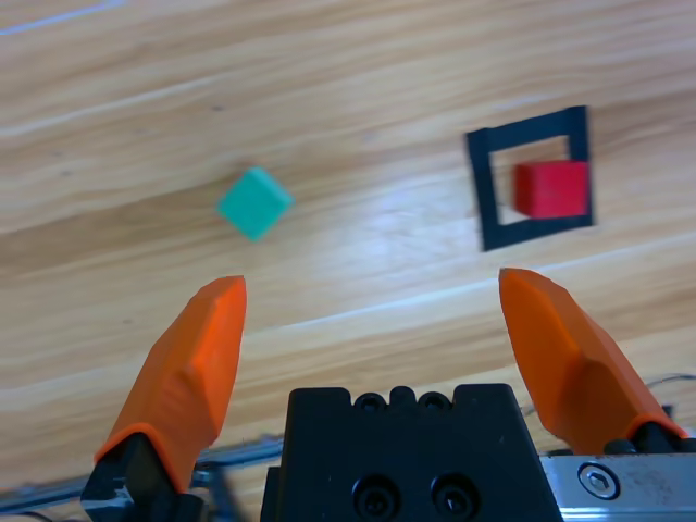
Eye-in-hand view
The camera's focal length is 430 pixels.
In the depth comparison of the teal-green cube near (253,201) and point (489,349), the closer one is the teal-green cube near (253,201).
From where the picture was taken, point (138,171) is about 14 inches away.
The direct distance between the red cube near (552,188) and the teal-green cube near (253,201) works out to 9 inches.
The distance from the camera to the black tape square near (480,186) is 14 inches.
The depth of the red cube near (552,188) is 13 inches.
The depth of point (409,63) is 13 inches.
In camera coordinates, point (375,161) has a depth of 14 inches.
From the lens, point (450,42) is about 13 inches away.
